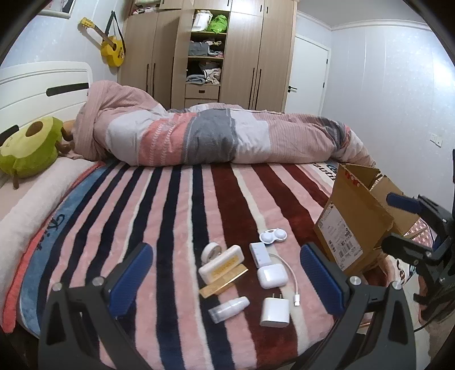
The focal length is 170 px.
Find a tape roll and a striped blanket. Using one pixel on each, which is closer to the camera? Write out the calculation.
Tape roll: pixel (212, 249), depth ≈ 28.1 cm
Striped blanket: pixel (179, 208), depth ≈ 41.4 cm
Compare the depths: 28.1 < 41.4
Closer to the camera: tape roll
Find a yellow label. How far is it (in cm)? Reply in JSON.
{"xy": [228, 265], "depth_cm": 28.1}
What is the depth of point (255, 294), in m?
0.253
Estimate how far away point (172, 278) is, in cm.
26.1
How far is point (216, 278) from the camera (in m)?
0.265
